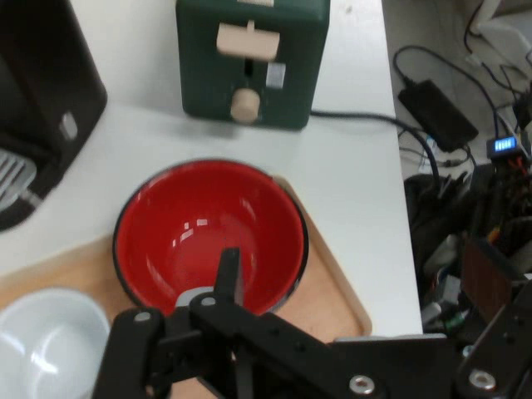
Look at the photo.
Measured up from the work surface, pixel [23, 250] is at 0 millimetres.
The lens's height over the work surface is 427 millimetres.
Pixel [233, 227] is 16 millimetres above the work surface.
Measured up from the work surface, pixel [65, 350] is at 19 millimetres.
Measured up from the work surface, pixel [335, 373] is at 325 millimetres.
